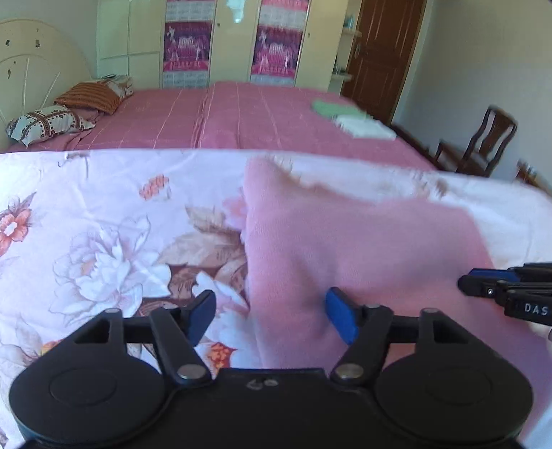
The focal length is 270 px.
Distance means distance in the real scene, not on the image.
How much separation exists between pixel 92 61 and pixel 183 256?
223.9 centimetres

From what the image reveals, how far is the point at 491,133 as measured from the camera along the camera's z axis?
5.404 ft

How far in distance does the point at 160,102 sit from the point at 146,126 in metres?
0.374

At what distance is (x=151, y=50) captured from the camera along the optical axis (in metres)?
1.611

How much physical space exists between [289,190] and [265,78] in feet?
7.129

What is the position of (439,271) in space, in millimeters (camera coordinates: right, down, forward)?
(123, 34, 171)

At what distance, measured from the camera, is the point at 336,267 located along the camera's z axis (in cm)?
15.5

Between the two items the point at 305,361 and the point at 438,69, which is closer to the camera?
the point at 305,361

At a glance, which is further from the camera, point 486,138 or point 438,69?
point 438,69

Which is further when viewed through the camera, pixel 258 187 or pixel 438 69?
pixel 438 69

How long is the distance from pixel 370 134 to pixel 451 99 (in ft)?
6.301

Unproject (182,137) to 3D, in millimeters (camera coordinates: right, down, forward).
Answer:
(-361, -336, 952)

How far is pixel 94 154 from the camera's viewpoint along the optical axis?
0.265 m

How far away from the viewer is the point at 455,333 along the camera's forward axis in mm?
70

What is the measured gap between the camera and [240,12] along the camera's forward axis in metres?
1.575

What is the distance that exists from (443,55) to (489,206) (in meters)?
2.896

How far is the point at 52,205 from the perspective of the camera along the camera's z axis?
0.198 m

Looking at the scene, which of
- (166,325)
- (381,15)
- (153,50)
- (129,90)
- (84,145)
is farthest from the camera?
(381,15)

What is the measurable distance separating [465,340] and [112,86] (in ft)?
5.681

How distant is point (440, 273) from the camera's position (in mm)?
169

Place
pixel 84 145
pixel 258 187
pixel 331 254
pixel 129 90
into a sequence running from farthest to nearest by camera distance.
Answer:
pixel 129 90 → pixel 84 145 → pixel 258 187 → pixel 331 254

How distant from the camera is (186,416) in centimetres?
4.4

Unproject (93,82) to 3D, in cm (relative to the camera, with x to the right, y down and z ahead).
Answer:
(-103.7, -82.3, 110.3)
